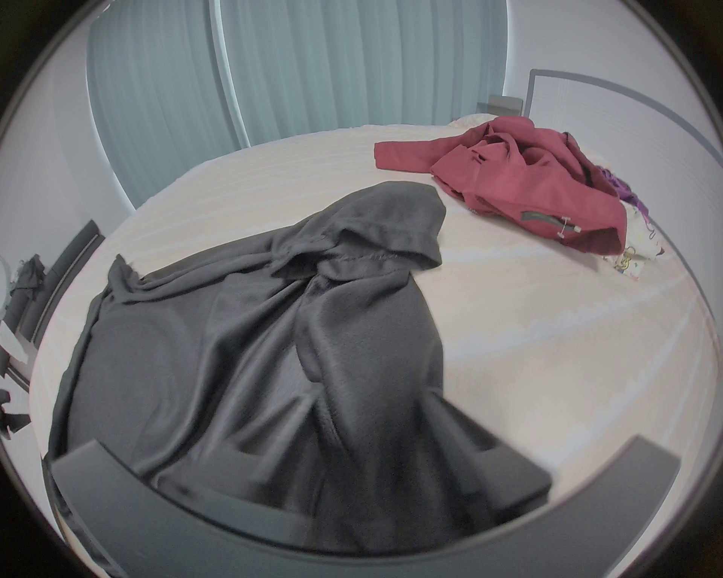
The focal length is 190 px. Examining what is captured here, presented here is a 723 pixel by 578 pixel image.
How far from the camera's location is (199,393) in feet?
0.284

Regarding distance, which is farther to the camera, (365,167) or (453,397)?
(365,167)

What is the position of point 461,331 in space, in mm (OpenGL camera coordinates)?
(59, -25, -105)

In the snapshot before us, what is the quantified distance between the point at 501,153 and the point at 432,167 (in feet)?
0.349

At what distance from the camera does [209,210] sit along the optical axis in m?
0.269

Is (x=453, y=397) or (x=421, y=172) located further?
(x=421, y=172)

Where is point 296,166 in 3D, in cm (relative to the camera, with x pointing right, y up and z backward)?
(-13.9, 26.3, -36.5)

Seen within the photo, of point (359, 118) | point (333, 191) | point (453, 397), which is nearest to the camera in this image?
point (453, 397)

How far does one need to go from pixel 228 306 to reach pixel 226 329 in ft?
0.079

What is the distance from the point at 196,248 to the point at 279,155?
1.459ft

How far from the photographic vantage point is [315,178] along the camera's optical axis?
29.4cm

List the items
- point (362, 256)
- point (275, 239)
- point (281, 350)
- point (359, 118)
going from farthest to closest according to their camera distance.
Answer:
1. point (359, 118)
2. point (275, 239)
3. point (362, 256)
4. point (281, 350)

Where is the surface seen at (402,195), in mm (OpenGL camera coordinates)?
(32, 71, -139)

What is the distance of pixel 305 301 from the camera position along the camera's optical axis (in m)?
0.123

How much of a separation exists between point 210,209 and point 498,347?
42.1 cm

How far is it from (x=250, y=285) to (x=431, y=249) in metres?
0.138

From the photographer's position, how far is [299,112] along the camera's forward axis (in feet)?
3.099

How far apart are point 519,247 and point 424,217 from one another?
105 mm

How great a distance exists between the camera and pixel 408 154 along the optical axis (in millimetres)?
262

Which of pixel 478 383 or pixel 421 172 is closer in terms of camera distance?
pixel 478 383

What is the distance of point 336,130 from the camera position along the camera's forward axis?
0.731 meters

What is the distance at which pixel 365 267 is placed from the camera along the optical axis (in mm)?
134

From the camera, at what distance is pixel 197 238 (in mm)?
209
